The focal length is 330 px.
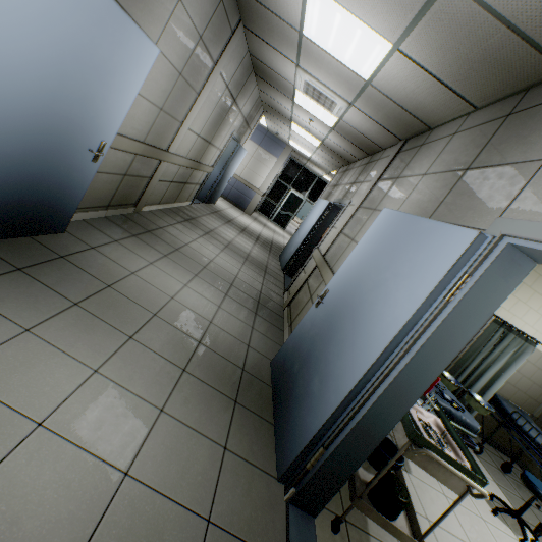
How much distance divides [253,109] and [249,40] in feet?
11.4

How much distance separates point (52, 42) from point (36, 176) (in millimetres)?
1017

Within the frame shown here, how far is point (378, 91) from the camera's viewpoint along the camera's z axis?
3.96m

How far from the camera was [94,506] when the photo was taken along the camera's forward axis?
1.51 metres

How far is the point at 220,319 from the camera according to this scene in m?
3.86

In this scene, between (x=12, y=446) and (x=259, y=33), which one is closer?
(x=12, y=446)

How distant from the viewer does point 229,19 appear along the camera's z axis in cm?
425

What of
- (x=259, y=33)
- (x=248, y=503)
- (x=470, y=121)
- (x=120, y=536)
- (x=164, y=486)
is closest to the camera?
(x=120, y=536)

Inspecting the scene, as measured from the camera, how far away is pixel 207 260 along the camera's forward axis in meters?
5.43

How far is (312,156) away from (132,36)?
10.0 m

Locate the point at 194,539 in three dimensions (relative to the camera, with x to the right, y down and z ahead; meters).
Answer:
(-0.38, 1.31, 1.65)

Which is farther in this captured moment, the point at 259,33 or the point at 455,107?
the point at 259,33

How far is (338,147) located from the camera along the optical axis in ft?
26.2

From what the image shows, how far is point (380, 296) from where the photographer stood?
235 centimetres

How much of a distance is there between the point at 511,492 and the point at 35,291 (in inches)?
247

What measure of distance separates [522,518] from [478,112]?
15.7ft

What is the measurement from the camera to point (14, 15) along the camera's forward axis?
1.74m

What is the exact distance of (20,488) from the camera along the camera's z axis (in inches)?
55.5

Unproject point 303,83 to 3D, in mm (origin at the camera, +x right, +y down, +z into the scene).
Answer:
(519, -3049, 5162)

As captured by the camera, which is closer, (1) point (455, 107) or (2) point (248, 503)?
(2) point (248, 503)

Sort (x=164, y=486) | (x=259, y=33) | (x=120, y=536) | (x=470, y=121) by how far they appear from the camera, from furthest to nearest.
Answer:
(x=259, y=33) → (x=470, y=121) → (x=164, y=486) → (x=120, y=536)

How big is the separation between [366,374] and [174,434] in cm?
126

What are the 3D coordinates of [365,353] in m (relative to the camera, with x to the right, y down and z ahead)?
(0.61, 0.53, 2.14)
